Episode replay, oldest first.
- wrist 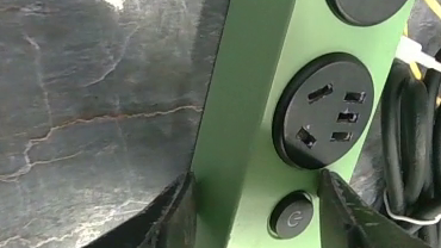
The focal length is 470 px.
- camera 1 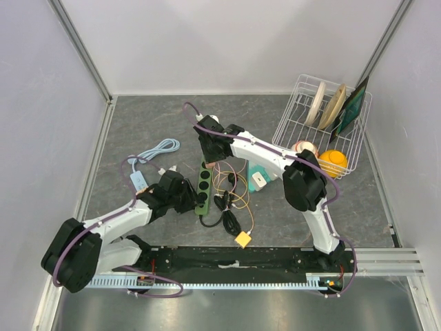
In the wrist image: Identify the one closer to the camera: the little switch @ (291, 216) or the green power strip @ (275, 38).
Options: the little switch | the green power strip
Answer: the green power strip
